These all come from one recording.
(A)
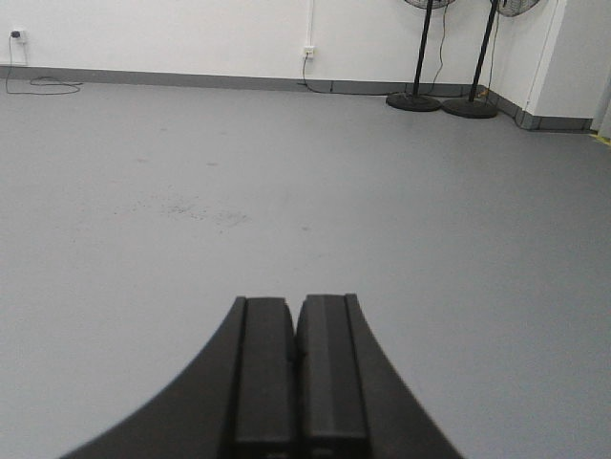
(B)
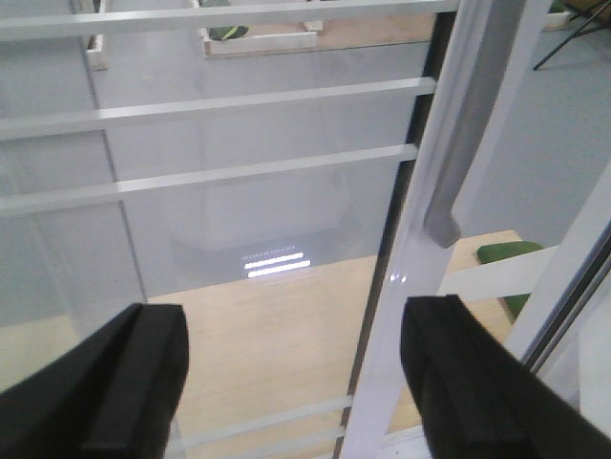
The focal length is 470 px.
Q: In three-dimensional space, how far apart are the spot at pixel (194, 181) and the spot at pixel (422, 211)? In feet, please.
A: roughly 0.8 ft
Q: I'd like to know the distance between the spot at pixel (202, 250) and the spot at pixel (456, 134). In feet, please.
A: roughly 0.8 ft
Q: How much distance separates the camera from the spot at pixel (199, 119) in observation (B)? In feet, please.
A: roughly 1.2 ft
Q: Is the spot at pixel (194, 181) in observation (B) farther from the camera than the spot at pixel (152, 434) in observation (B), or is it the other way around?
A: the spot at pixel (194, 181) in observation (B)
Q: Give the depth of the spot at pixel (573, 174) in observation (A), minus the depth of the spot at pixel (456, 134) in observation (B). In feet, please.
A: 6.9 ft
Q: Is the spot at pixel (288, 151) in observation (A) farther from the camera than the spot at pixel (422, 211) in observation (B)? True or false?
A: true
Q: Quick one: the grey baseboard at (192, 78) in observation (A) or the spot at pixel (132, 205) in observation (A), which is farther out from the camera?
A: the grey baseboard at (192, 78) in observation (A)
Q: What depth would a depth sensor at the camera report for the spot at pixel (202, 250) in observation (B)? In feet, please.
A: roughly 1.5 ft
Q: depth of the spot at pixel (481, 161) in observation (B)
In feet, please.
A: roughly 1.5 ft
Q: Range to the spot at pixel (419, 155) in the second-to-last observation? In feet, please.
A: roughly 8.7 ft
